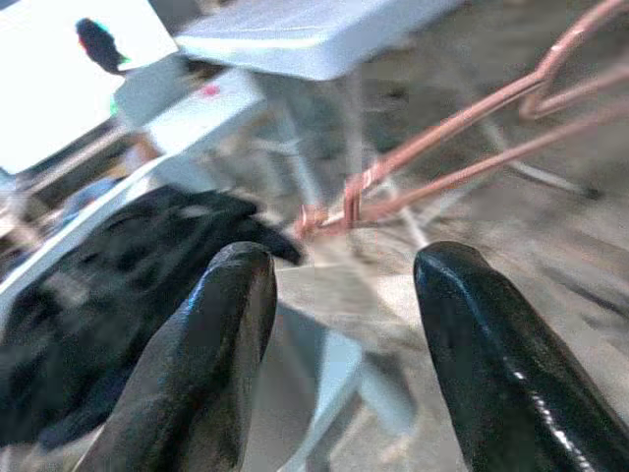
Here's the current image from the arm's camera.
I'd like to know how much farther pixel (42, 257) is than pixel (350, 28) from where the camera is. Roughly is fine.
6 inches.

As seen in the photo, which lies farther from the camera: pixel (18, 323) or pixel (53, 349)?
Pixel (18, 323).

Determine whether pixel (334, 375) or pixel (124, 328) is closer to the camera.
pixel (124, 328)

